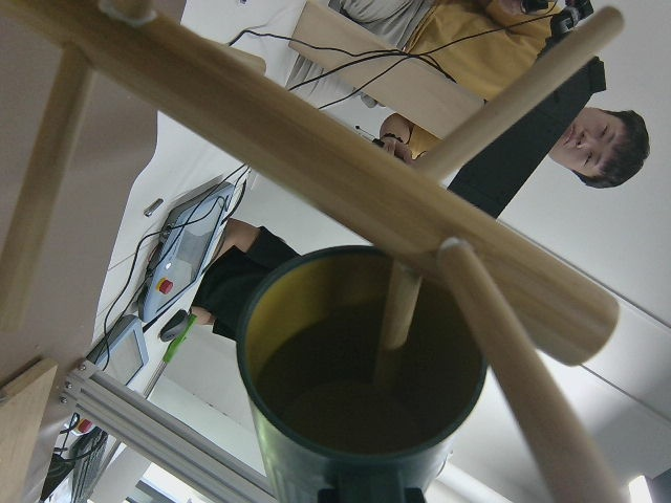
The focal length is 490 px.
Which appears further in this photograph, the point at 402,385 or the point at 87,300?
the point at 87,300

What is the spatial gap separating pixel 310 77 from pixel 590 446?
3.848 feet

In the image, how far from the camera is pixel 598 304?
0.418ft

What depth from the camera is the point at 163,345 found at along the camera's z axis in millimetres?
1451

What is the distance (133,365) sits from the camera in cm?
114.9

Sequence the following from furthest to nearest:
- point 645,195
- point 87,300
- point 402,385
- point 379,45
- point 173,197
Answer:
point 645,195
point 379,45
point 173,197
point 87,300
point 402,385

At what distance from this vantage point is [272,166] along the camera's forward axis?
0.131 metres

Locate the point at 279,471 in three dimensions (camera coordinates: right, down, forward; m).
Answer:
(-0.017, 0.064, 0.143)

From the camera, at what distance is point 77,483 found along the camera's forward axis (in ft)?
4.264

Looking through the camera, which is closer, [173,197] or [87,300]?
[87,300]

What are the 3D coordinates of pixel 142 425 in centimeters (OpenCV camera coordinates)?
(-23.8, 21.1, 59.8)

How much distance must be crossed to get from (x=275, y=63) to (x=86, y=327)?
25.16 inches

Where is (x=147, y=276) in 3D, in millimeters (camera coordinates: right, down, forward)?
(-370, 43, 957)

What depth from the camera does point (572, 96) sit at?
88.1cm

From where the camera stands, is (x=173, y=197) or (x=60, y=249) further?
(x=173, y=197)

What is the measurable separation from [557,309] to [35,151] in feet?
0.483

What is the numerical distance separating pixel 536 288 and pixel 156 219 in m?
0.835

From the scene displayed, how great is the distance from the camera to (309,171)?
5.06 inches

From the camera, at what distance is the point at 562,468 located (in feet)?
0.250

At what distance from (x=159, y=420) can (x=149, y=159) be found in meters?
0.326

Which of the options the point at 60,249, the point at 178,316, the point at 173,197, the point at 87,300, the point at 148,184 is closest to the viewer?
the point at 60,249

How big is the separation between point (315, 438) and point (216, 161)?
87.3 centimetres

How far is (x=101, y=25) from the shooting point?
0.426 feet
